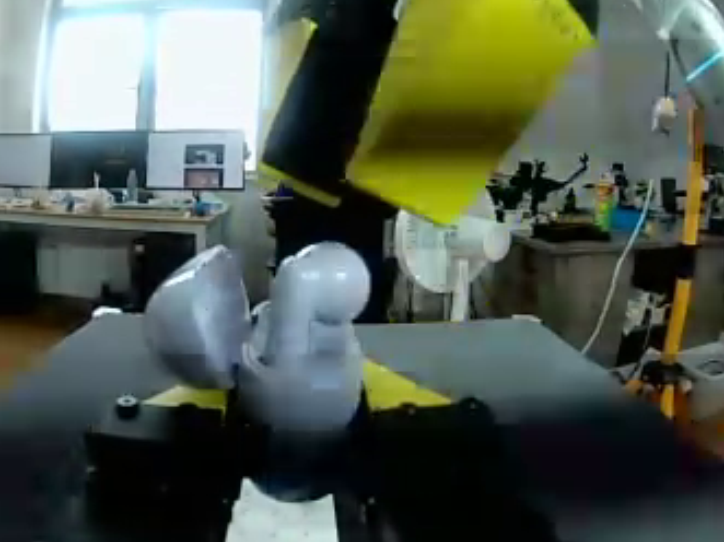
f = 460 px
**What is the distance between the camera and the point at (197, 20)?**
253.3 cm

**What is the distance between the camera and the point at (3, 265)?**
238.4 cm

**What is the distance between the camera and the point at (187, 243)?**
224.2 cm

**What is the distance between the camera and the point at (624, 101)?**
280.3 cm

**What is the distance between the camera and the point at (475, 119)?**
6.2 cm

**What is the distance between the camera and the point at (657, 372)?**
83.9 cm

